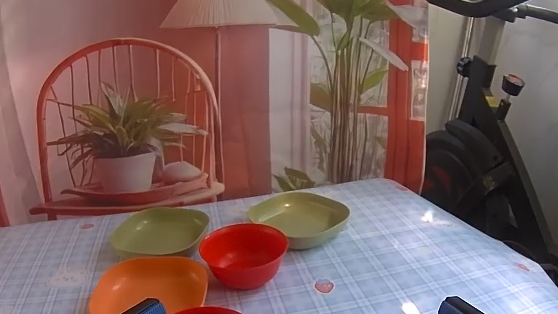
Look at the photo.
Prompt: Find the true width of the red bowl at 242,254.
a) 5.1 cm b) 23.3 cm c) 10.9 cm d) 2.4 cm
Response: c)

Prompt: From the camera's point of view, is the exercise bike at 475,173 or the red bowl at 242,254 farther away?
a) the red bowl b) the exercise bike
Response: b)

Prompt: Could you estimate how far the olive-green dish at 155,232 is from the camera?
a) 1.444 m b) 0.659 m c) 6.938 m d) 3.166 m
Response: b)

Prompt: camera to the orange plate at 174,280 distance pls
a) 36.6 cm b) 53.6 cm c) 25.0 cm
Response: b)

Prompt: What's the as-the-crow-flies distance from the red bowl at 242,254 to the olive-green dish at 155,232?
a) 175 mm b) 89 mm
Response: a)

